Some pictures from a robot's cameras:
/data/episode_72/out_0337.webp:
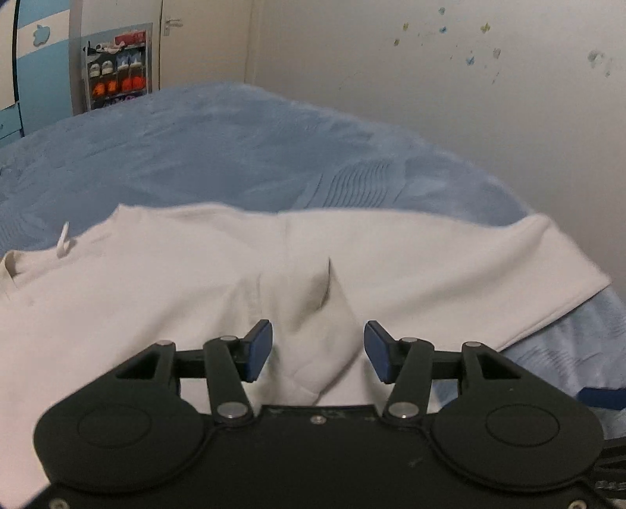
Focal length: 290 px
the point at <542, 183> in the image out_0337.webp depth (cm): 86
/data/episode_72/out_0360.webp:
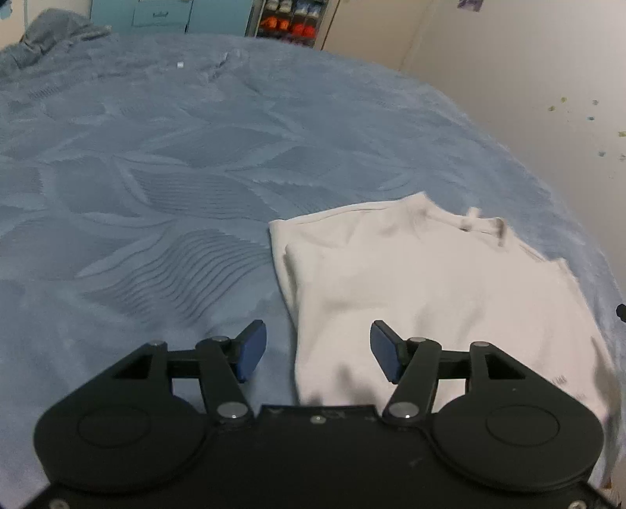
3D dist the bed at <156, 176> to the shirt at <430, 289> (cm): 31
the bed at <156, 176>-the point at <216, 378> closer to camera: point at <216, 378>
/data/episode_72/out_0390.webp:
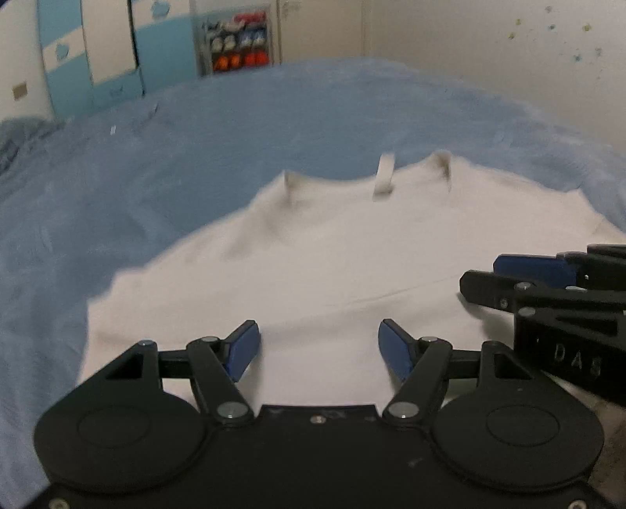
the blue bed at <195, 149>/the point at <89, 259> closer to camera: point at <89, 259>
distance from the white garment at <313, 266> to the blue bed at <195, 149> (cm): 27
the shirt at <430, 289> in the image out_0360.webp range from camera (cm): 27
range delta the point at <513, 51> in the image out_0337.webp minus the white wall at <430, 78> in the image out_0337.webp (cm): -34
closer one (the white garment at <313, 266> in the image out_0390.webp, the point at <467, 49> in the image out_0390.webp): white garment at <313, 266> in the image out_0390.webp
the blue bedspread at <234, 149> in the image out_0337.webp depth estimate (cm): 34
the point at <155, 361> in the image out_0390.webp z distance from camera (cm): 8
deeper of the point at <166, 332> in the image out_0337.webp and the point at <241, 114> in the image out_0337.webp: point at <241, 114> in the image out_0337.webp
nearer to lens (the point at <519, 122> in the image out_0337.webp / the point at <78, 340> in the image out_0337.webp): point at <78, 340> in the image out_0337.webp
